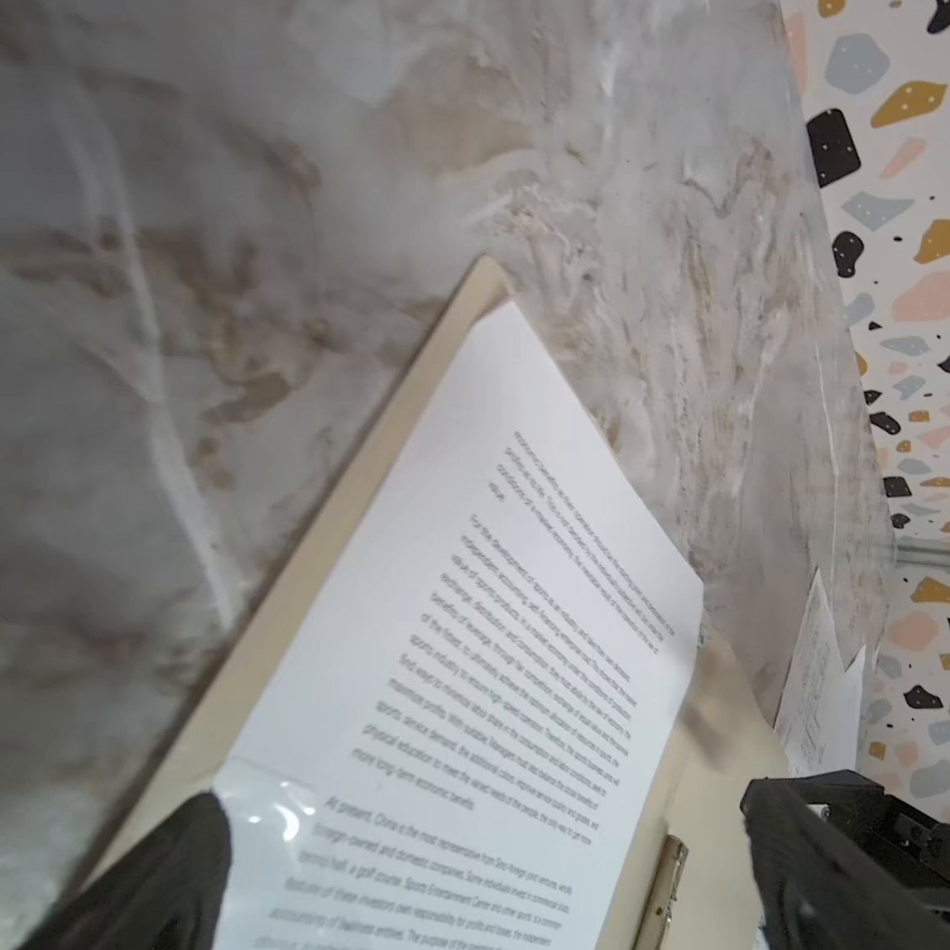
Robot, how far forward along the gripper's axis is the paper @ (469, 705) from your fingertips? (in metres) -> 0.074
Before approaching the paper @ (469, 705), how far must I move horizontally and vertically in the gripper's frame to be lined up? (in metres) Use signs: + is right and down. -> -0.005, 0.047
